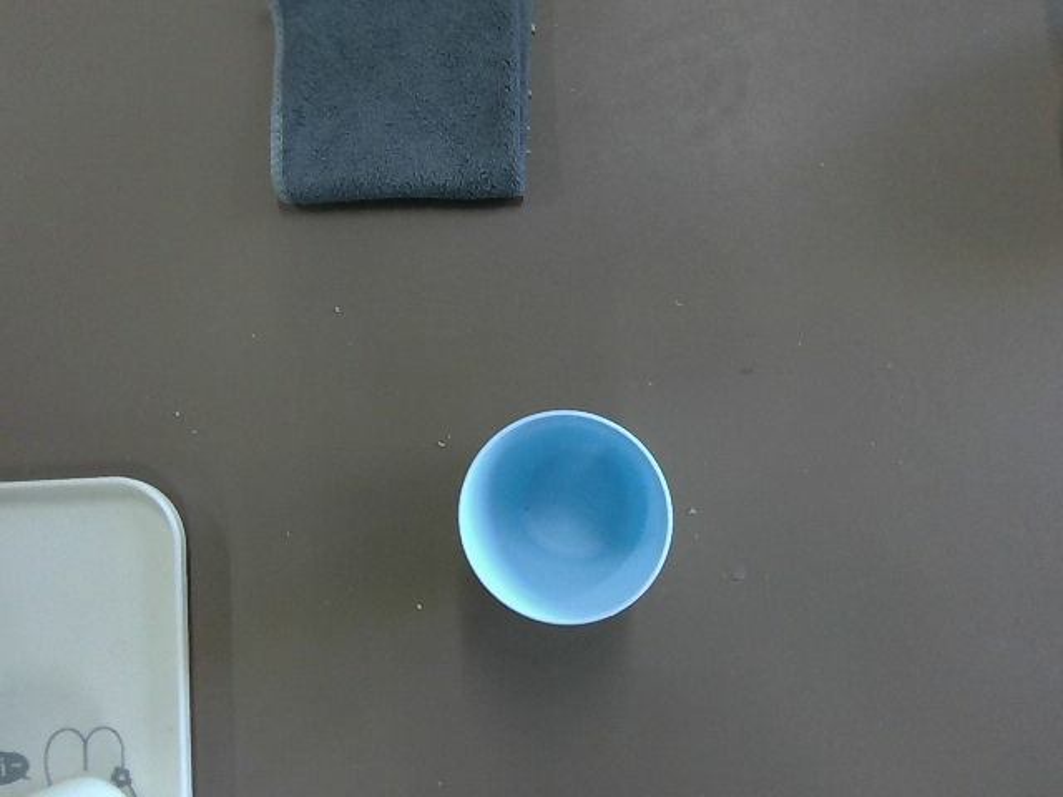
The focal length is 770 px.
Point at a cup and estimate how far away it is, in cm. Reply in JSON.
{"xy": [567, 502], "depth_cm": 35.7}
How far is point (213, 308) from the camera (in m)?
0.384
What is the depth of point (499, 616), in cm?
35.9
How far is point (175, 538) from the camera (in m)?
0.368
